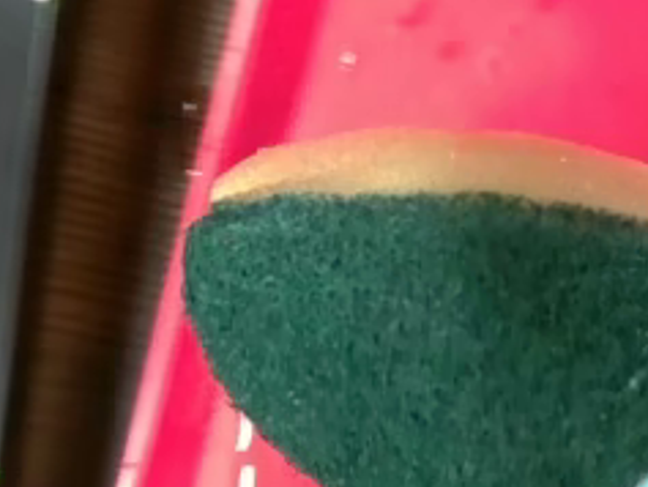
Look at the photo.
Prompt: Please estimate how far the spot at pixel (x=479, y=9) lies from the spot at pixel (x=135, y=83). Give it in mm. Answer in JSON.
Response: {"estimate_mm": 68}

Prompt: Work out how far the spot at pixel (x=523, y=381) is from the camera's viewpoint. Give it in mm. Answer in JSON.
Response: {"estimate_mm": 71}

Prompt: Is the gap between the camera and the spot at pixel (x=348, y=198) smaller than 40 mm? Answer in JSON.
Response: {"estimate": false}

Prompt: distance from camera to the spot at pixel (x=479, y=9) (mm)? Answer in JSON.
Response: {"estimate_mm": 171}

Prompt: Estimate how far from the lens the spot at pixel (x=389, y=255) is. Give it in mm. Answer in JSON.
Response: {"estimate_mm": 71}

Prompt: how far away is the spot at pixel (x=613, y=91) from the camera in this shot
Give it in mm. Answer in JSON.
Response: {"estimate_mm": 173}

